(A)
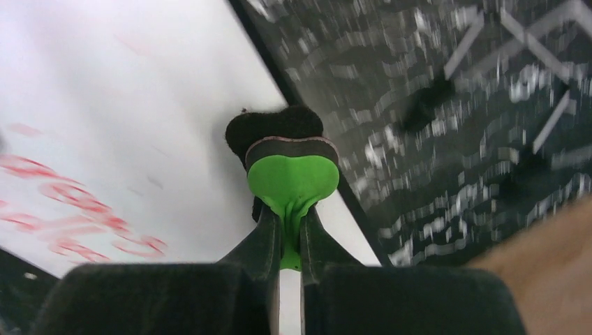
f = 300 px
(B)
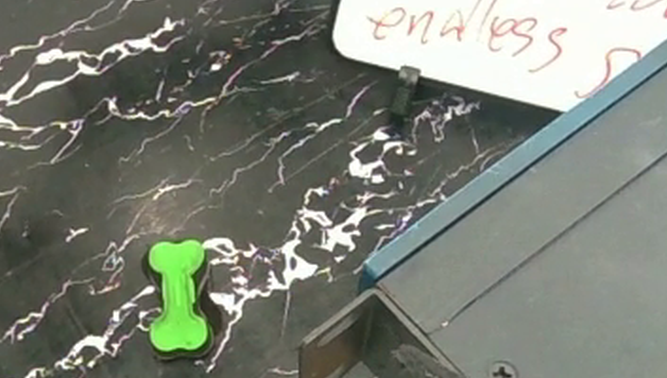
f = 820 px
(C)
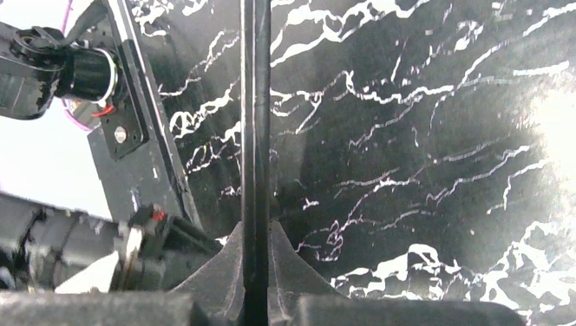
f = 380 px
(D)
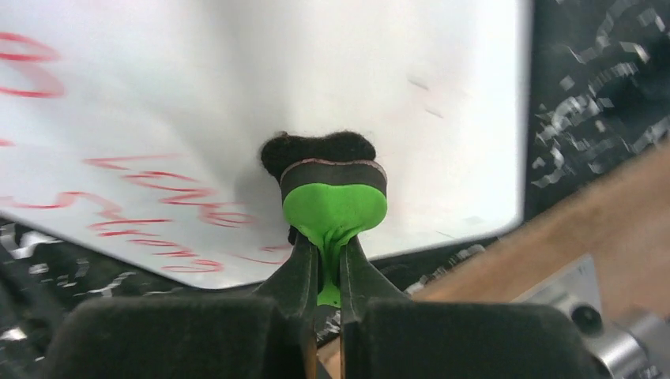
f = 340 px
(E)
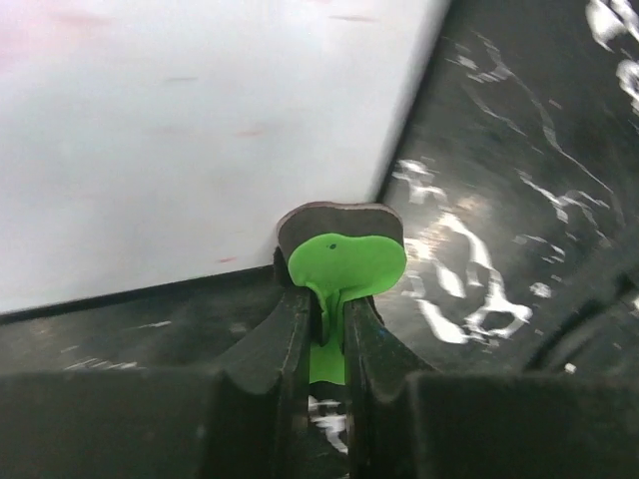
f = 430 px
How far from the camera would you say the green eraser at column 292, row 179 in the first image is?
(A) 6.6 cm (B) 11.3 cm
B
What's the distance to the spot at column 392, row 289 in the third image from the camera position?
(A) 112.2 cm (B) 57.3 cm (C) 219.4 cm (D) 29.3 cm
D
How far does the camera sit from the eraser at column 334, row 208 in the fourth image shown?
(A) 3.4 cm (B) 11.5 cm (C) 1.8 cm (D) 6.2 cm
B
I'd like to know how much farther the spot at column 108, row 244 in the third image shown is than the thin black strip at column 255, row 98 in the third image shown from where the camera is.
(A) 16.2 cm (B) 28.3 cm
A
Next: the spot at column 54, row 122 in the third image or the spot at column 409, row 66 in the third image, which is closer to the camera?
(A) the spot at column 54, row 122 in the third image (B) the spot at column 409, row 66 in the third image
B
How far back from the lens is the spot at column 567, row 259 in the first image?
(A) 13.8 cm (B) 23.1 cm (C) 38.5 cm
C
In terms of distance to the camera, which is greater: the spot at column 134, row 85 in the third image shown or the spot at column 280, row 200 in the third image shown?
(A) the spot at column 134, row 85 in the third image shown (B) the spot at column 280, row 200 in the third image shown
A
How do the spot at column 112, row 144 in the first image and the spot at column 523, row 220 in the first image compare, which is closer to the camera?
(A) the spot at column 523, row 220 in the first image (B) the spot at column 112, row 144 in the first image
B
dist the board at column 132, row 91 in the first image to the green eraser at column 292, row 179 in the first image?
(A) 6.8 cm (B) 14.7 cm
A
